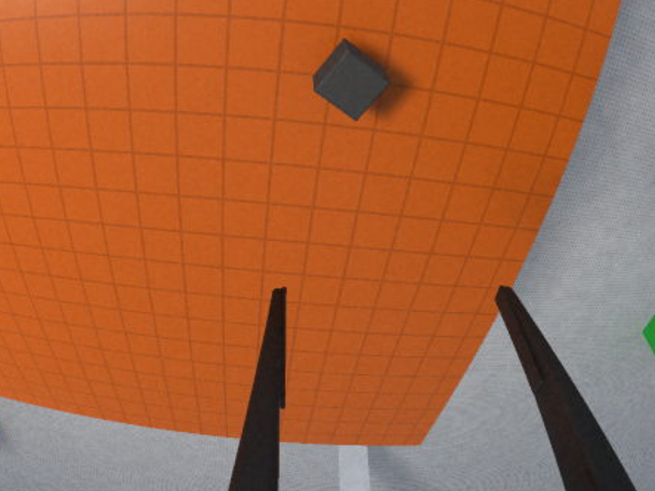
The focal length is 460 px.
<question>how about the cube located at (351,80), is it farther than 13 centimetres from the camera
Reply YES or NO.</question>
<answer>YES</answer>
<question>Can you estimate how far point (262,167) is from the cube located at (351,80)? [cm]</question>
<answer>~11.0 centimetres</answer>
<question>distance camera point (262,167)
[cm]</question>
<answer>~35.5 centimetres</answer>
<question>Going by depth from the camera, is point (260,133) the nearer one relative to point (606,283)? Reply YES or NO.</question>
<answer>YES</answer>
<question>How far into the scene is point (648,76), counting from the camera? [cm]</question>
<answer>~105.7 centimetres</answer>
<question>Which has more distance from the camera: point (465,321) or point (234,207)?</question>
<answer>point (465,321)</answer>
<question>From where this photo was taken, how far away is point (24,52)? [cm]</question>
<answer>~27.9 centimetres</answer>
